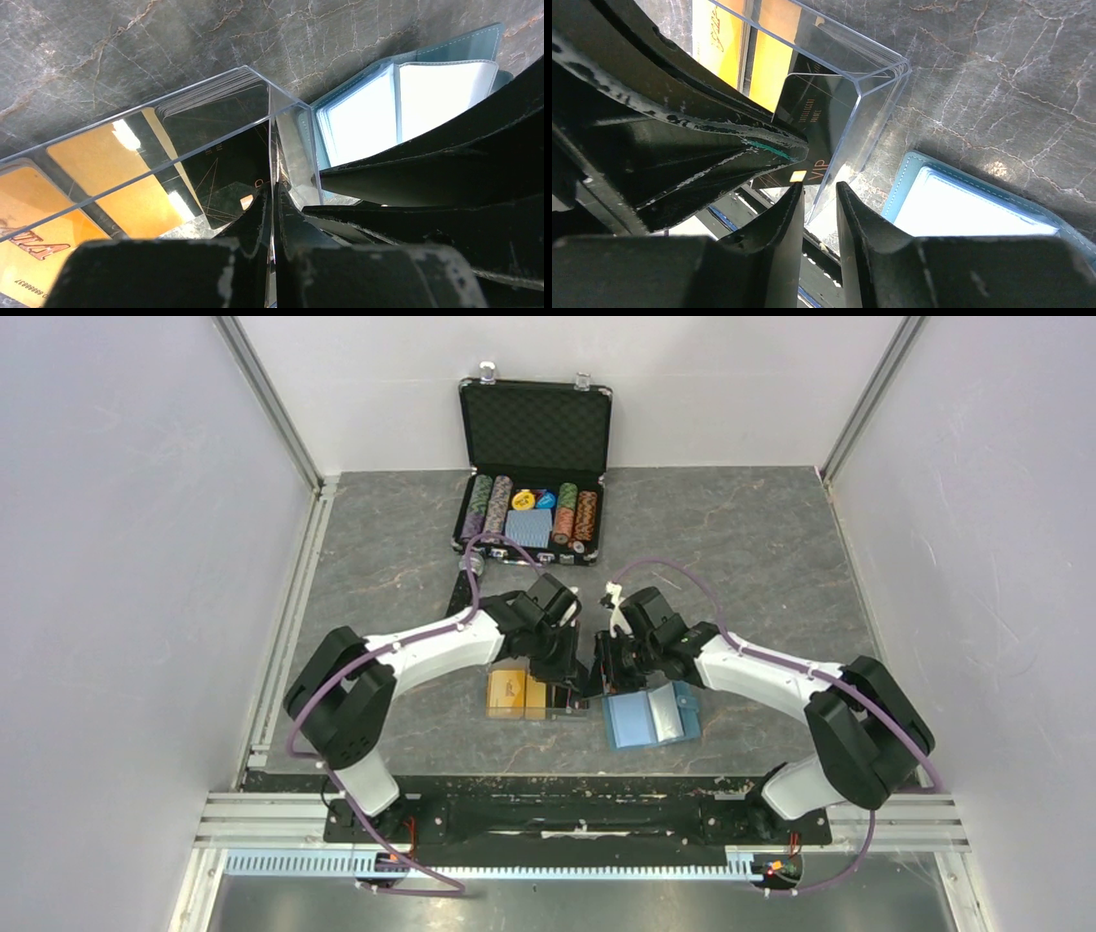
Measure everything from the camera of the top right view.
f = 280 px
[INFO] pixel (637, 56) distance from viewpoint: 6.9 centimeters.
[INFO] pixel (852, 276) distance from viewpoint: 9.0 centimeters.
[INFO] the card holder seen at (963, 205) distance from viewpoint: 15.1 centimeters.
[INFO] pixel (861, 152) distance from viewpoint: 19.0 centimeters.
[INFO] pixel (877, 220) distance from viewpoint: 9.0 centimeters.
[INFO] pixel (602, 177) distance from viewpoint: 7.3 centimeters.
